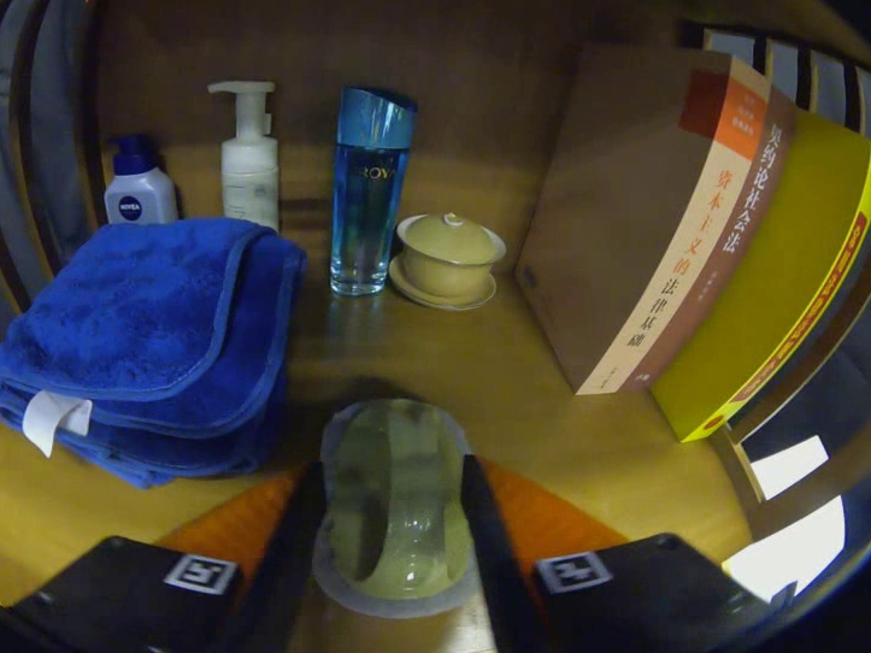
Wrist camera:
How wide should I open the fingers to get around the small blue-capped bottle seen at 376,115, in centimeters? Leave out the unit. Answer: 4.8
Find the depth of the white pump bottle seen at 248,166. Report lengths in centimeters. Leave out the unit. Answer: 27.2
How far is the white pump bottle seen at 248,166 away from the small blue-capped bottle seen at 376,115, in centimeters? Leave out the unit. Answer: 11.2
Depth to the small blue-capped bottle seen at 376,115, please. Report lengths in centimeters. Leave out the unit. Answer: 22.5
